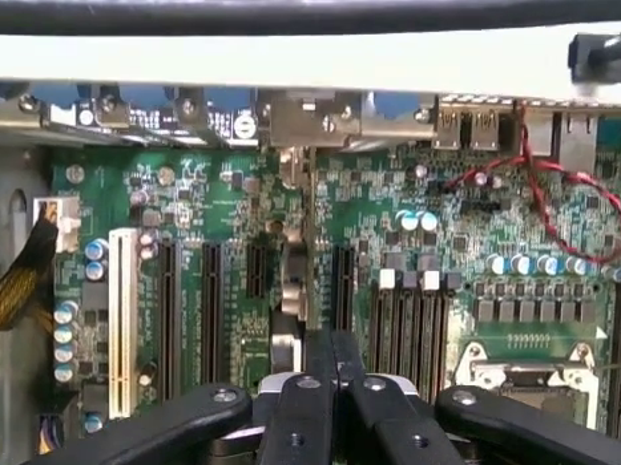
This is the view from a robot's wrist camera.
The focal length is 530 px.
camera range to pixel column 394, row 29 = 9 cm.
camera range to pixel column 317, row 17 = 9 cm.
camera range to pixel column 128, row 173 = 24 cm.
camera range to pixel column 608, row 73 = 10 cm.
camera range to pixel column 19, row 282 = 17 cm.
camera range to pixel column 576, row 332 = 27 cm.
